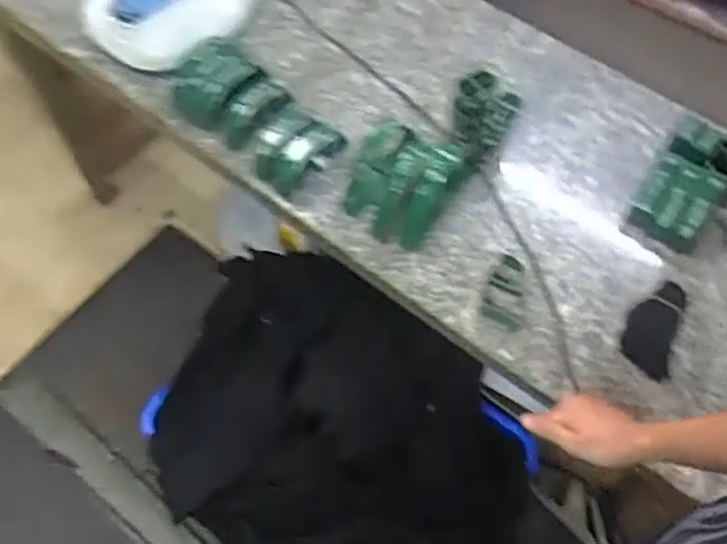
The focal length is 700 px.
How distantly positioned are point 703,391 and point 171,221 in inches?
56.62

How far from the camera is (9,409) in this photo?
160.9 centimetres

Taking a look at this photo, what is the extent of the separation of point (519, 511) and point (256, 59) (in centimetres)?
89.6

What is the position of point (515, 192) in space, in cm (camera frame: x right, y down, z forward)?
(21.9, -11.5, 101.2)

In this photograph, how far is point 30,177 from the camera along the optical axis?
1890 mm

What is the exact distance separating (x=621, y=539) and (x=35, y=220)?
1.623 metres

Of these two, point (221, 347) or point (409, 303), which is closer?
point (409, 303)

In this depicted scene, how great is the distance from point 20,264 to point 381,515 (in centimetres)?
130.6

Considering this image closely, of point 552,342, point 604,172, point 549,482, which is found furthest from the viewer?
point 549,482

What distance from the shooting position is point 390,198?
39.18 inches

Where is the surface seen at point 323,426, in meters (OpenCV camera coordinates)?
(-0.056, 0.218, 0.992)

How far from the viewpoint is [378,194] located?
99.8 cm

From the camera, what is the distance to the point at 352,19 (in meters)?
1.135

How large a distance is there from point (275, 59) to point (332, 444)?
2.025 ft

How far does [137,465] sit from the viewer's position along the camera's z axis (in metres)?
1.545

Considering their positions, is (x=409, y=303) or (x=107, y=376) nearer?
(x=409, y=303)

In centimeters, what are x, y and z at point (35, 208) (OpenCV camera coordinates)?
(-88.5, -17.2, 190.1)

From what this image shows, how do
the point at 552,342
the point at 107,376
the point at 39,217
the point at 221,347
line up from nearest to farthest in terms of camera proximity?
the point at 552,342
the point at 221,347
the point at 107,376
the point at 39,217

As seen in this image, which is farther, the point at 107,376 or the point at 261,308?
the point at 107,376

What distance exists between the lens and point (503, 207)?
1.007 m

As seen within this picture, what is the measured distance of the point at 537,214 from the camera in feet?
3.290

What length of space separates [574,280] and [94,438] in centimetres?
114.9

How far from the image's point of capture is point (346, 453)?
1023mm
